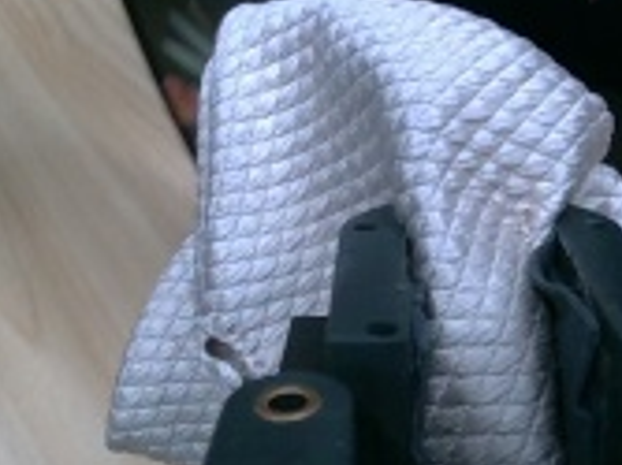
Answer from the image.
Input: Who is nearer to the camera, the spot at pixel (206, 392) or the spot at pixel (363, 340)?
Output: The spot at pixel (363, 340) sits closer.
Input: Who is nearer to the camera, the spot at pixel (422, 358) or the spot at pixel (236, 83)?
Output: The spot at pixel (422, 358) sits closer.
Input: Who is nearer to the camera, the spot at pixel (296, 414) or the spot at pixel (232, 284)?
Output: The spot at pixel (296, 414) sits closer.
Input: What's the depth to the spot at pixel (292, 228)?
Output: That's 11.9 centimetres.
